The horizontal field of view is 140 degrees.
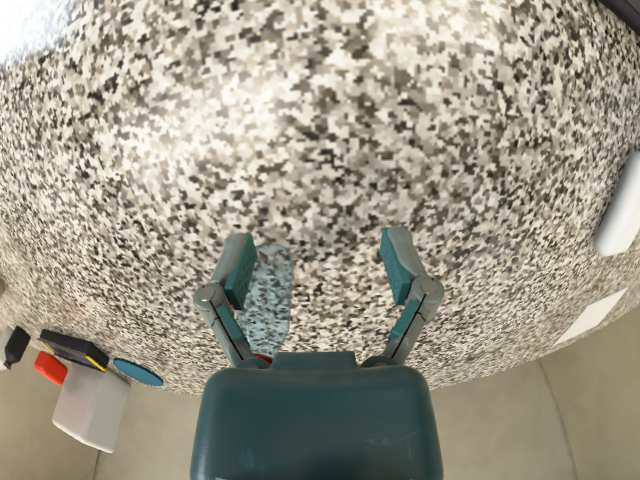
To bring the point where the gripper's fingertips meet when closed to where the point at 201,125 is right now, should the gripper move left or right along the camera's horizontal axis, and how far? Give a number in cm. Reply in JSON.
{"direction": "left", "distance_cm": 6.1}

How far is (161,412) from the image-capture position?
2007 mm

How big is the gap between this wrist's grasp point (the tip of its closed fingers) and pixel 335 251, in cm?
5.6

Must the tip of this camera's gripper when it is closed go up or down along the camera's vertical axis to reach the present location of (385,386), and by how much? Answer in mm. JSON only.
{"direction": "down", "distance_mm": 29}

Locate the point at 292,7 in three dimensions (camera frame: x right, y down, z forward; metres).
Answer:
(-0.012, -0.104, 0.084)

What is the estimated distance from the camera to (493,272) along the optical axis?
0.639ft

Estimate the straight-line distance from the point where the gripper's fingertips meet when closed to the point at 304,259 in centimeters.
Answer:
6.1

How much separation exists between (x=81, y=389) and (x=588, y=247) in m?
0.837

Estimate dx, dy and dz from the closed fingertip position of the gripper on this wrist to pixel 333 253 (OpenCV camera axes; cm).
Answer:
(1.0, 0.6, 5.6)

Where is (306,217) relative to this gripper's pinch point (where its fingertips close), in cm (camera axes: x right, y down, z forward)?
(-0.7, -1.7, 3.7)

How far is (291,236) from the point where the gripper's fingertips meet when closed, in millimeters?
50

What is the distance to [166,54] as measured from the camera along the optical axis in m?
0.092

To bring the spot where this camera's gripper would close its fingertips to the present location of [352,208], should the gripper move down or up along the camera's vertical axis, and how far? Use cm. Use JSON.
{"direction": "up", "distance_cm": 2.2}

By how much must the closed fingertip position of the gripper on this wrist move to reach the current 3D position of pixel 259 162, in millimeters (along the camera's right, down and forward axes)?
(-31, -45, 14)

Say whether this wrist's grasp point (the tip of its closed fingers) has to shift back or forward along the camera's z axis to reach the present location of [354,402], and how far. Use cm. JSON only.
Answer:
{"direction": "back", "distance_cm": 7.1}

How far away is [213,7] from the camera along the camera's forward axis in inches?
3.17

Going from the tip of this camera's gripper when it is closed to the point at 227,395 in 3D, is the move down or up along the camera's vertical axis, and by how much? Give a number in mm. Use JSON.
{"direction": "down", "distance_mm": 32}

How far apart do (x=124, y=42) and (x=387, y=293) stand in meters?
0.248

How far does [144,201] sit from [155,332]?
18.8cm

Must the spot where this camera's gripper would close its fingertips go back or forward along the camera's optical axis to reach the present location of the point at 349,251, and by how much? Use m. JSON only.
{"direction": "forward", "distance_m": 0.055}
